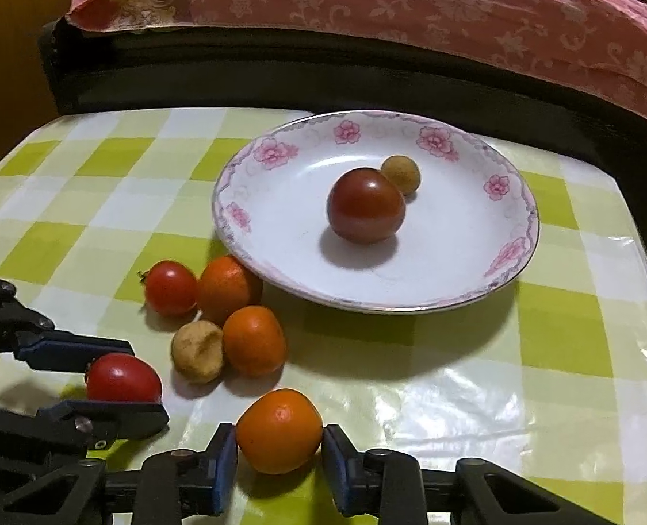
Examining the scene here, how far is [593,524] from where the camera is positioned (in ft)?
0.175

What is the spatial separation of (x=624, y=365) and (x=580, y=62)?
23.7cm

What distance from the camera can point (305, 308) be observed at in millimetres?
218

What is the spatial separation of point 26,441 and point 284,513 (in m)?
0.102

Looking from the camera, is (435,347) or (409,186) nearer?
(435,347)

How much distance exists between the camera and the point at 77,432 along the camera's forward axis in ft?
0.400

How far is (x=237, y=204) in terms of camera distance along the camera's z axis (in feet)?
0.798

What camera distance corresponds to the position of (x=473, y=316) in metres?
0.213

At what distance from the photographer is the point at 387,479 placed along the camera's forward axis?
0.082 m

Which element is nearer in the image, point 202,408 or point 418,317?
point 202,408

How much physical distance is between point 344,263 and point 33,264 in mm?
209

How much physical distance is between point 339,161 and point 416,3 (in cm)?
14.8

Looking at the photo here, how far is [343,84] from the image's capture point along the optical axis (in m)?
0.338

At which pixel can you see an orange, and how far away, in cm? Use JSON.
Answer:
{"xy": [279, 431], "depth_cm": 13.0}

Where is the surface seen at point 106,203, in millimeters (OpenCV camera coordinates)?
(-159, -49, 287)

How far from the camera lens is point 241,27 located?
33.5cm

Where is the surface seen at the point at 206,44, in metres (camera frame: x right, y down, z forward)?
(-0.101, -0.208, 0.352)

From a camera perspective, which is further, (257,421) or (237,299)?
(237,299)
